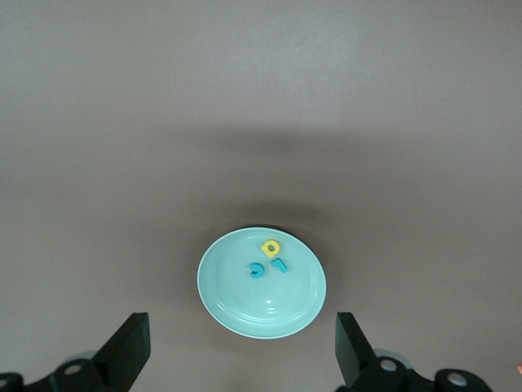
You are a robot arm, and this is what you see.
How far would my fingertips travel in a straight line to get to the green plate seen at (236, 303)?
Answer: 14.7 in
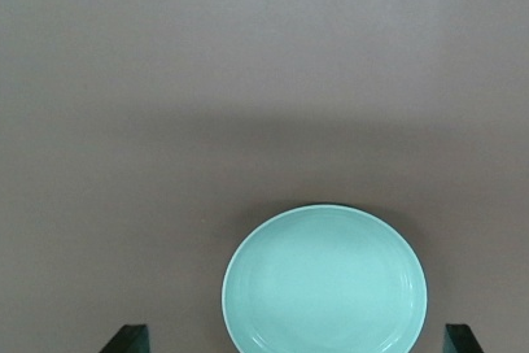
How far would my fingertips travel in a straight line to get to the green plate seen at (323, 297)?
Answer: 13.9 in
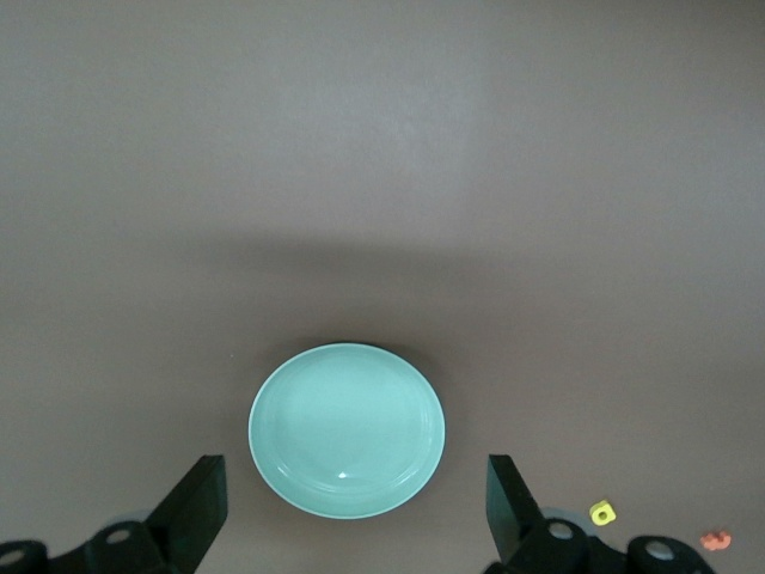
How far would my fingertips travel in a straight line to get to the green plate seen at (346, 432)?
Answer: 13.2 in
